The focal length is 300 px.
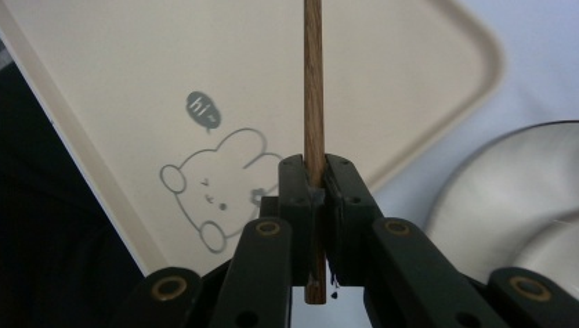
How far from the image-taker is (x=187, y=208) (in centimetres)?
19.7

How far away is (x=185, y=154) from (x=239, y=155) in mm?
37

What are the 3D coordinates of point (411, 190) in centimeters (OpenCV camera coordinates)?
(7.8, 1.7, 19.3)

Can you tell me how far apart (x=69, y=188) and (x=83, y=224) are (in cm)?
4.1

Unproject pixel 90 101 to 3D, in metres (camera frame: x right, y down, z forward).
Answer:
(-0.144, -0.045, 0.216)

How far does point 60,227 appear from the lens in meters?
0.289

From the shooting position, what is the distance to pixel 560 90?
201 millimetres

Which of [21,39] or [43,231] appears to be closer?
[21,39]

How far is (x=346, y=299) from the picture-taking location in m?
0.184

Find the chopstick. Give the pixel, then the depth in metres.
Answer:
(314, 87), 0.109 metres

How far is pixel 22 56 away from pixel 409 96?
0.930 ft

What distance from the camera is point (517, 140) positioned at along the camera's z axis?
0.169 metres

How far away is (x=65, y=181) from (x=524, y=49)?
41.2 cm

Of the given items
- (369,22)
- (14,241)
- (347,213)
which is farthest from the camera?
(14,241)

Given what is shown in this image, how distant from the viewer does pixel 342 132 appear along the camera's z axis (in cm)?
20.1

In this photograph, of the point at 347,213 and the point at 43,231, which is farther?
the point at 43,231

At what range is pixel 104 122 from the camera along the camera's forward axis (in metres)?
0.212

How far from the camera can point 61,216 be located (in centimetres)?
29.2
